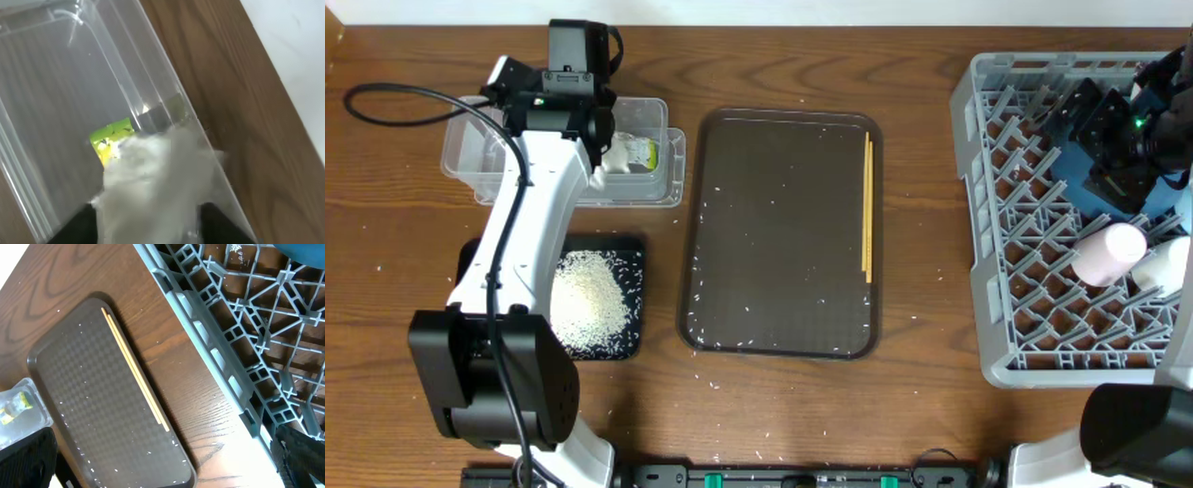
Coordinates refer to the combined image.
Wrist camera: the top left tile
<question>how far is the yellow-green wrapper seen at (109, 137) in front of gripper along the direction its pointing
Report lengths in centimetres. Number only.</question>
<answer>14.9</answer>
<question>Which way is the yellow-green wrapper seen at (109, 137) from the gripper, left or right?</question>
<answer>left</answer>
